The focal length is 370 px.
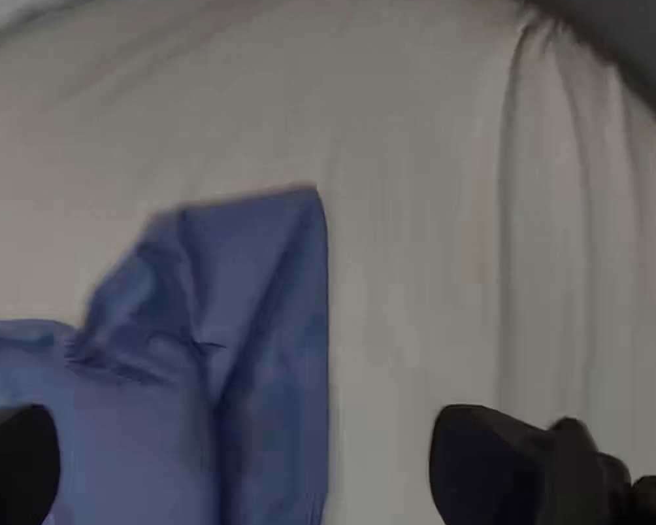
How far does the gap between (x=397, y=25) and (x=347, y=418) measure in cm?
53.7

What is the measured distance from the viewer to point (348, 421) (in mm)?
210

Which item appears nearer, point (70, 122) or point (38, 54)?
point (70, 122)

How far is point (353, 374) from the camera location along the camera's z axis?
225mm

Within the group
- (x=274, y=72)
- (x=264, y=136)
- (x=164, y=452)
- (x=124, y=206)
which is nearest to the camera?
(x=164, y=452)

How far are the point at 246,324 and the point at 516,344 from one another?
7.23 inches

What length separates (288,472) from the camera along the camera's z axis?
0.630 ft

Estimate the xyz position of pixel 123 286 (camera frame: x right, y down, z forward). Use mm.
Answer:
(-142, 18, 233)

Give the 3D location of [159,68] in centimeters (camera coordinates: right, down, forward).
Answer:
(-21.9, -26.7, 42.2)

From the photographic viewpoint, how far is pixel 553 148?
0.35 metres

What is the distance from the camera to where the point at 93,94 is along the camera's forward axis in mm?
394

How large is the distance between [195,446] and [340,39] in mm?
506

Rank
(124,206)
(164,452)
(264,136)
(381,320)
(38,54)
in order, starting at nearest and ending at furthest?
(164,452) → (381,320) → (124,206) → (264,136) → (38,54)

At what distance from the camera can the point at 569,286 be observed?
0.26 metres

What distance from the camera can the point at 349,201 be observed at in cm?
29.7

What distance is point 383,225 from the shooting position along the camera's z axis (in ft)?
0.94

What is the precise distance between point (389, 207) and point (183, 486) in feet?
0.80

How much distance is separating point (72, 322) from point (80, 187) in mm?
150

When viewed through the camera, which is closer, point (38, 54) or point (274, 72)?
point (274, 72)

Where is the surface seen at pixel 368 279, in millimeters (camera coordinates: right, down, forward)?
(29, 12, 260)

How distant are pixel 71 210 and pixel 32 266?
67 mm

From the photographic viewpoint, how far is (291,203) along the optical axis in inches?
11.20

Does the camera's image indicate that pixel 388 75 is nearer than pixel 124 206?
No
